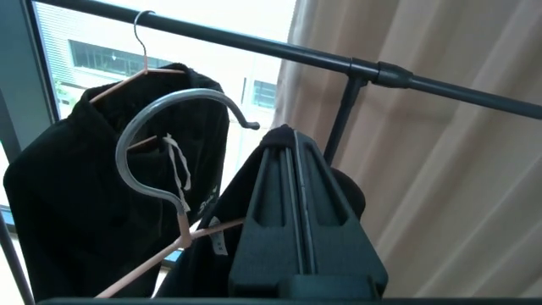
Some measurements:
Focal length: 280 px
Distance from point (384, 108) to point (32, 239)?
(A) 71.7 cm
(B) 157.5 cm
(A)
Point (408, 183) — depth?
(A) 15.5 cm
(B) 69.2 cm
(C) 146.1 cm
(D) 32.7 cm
(B)
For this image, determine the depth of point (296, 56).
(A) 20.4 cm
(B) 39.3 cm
(B)
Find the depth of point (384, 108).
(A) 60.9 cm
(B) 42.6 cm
(A)
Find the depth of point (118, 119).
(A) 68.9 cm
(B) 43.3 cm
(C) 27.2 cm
(B)
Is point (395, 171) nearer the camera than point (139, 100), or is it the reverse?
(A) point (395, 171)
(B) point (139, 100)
(B)
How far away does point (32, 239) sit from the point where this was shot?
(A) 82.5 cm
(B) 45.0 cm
(B)
